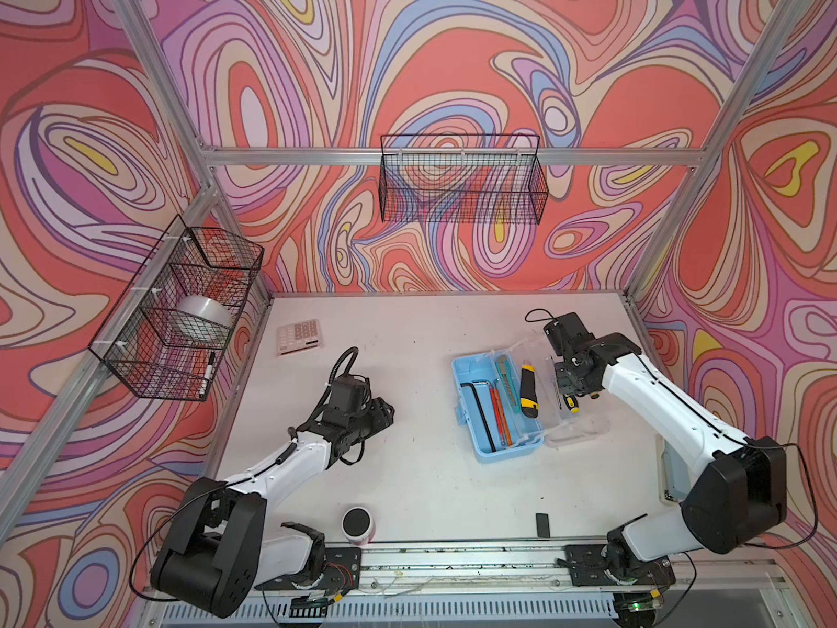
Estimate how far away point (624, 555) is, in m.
0.656
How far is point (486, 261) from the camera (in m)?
1.203
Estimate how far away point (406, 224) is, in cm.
109.7
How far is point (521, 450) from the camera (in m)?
0.837
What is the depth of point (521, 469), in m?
0.875
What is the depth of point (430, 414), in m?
0.969
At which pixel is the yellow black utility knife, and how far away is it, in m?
(529, 407), 0.886 m
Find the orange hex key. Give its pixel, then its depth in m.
(506, 427), 0.936 m
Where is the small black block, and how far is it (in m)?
(543, 526), 0.795 m
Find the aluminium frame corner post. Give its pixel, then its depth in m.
(669, 235), 1.089 m
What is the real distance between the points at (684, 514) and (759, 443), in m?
0.125
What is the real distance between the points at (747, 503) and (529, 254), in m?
0.868
